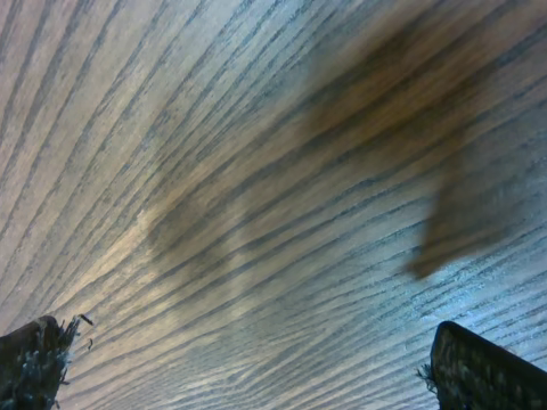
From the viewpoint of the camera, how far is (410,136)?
3.75 inches

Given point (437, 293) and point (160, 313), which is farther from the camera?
point (160, 313)

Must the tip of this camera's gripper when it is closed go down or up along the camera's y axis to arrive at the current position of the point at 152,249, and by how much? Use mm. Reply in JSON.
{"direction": "up", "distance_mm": 18}

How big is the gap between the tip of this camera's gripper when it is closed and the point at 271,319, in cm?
4.0

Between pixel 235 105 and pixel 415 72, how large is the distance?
46 millimetres

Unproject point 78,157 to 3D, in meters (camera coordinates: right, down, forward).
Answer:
(-0.068, -0.016, 0.124)

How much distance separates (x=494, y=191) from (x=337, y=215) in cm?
4.0

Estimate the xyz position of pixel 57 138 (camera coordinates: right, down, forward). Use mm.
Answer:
(-75, -23, 123)

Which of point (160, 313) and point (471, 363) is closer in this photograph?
point (471, 363)

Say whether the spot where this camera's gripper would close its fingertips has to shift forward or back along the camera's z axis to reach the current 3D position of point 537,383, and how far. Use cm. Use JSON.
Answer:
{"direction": "back", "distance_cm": 2.9}

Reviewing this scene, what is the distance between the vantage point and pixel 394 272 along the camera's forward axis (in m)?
0.113

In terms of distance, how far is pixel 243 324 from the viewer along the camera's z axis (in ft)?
0.455

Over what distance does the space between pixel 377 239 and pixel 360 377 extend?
58 millimetres

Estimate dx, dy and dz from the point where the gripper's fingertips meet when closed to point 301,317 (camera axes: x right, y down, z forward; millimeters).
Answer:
(15, 5, 35)

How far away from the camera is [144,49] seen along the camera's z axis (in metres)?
0.102

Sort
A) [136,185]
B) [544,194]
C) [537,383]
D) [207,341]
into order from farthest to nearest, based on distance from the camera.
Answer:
[207,341] > [136,185] > [544,194] > [537,383]

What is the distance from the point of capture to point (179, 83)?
4.09 inches

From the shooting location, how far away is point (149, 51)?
0.102 metres

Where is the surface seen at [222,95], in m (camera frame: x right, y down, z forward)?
(-0.014, -0.031, 0.102)

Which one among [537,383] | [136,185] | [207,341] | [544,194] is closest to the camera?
[537,383]

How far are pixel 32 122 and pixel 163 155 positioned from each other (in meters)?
0.051

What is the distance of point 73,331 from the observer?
16.9cm

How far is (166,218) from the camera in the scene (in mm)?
126

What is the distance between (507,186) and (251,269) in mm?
78

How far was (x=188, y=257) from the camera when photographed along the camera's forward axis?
13.1cm

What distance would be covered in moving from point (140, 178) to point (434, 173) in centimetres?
8.9
